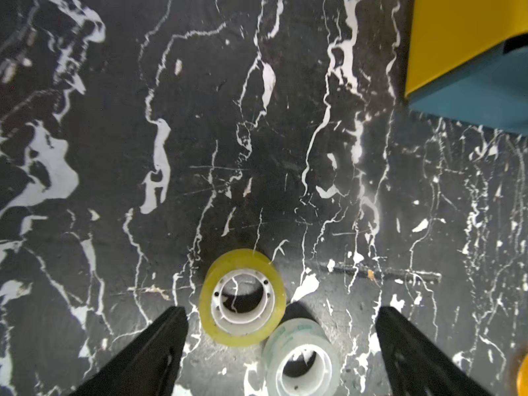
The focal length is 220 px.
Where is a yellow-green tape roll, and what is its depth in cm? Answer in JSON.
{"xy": [241, 261], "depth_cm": 12.4}
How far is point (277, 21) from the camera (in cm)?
14.3
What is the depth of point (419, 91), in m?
0.14
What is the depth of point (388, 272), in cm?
16.4
